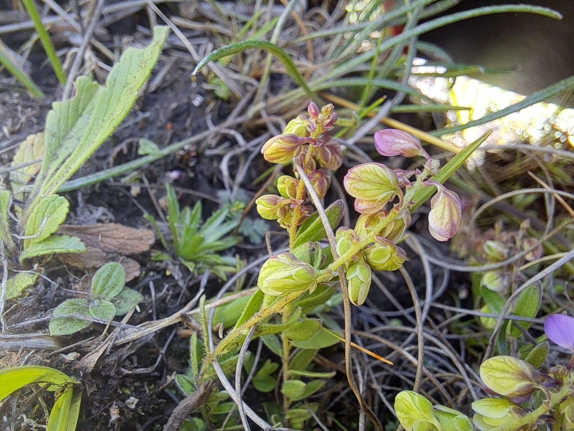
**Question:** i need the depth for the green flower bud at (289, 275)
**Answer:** approx. 0.055 m

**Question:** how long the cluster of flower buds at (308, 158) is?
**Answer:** approx. 0.017 m

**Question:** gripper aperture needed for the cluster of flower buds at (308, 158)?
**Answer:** approx. 0.010 m

